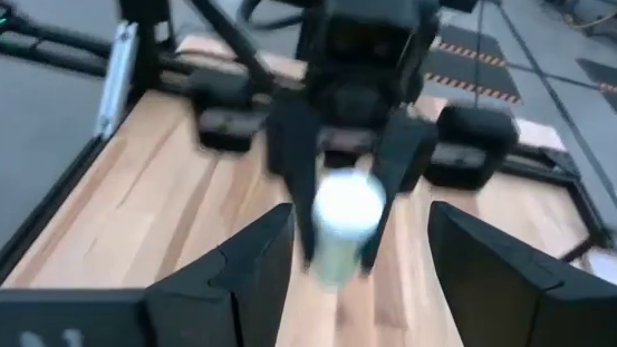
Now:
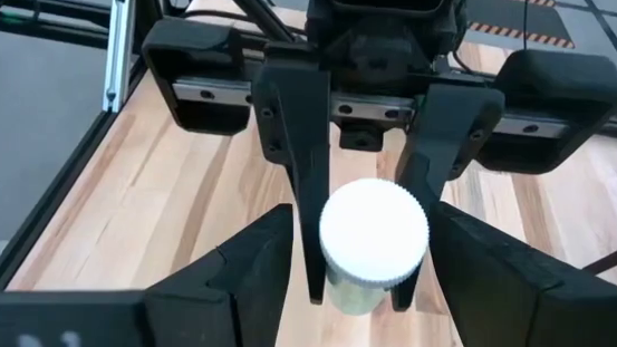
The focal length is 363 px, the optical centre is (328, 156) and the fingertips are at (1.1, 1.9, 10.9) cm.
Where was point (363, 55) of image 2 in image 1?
[342, 102]
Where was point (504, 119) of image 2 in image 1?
[439, 152]
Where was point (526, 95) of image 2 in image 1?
[456, 137]
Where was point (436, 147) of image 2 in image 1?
[391, 166]
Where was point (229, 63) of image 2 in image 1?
[242, 101]
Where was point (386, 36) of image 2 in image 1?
[359, 90]
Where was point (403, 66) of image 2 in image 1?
[370, 111]
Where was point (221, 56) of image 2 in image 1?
[238, 96]
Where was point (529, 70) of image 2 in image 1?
[454, 120]
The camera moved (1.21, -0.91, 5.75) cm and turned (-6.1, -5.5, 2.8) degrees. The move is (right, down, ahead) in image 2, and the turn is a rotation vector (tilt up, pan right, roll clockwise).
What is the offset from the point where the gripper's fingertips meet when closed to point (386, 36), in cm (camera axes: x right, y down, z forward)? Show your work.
Match in image 1: (359, 90)
Lens distortion: small, but the point shifts too little to triangulate reliably
Estimated depth ≈ 14.1 cm
Right of the camera = (x - centre x) × depth / focal length = (386 - 328) × 14.1 / 363 = 2.3 cm
Down from the camera = (y - centre y) × depth / focal length = (36 - 156) × 14.1 / 363 = -4.7 cm
From the fingertips = (right, down, depth) - fingertips = (2.3, -4.7, 14.1) - (1.1, 1.9, 10.9) = (1.2, -6.6, 3.2) cm
Between the fingers? no
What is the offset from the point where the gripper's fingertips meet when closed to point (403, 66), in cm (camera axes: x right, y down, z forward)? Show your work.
Match in image 1: (370, 111)
Lens distortion: small
Corrected for the turn = (370, 111) rotated by (6.1, 5.5, -2.8) degrees = (404, 67)
Disparity in x = 404 - 403 = 1 px, too small to triangulate
Estimated depth ≈ 14.5 cm
Right of the camera = (x - centre x) × depth / focal length = (403 - 328) × 14.5 / 363 = 3.0 cm
Down from the camera = (y - centre y) × depth / focal length = (66 - 156) × 14.5 / 363 = -3.6 cm
From the fingertips = (right, down, depth) - fingertips = (3.0, -3.6, 14.5) - (1.1, 1.9, 10.9) = (1.9, -5.5, 3.6) cm
Between the fingers? no
